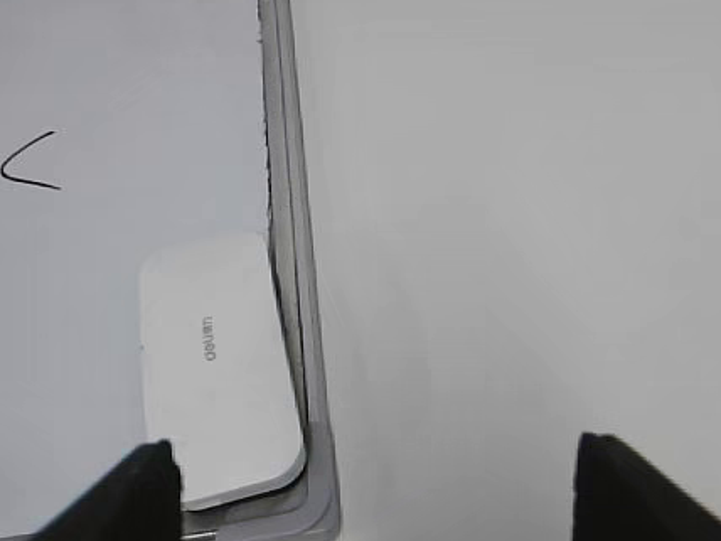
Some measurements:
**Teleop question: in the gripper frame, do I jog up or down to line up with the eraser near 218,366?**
Down.

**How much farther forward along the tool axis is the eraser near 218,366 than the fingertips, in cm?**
20.2 cm.

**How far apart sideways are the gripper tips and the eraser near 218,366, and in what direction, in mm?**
60 mm to the left.

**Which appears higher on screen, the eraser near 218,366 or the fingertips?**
The eraser near 218,366.

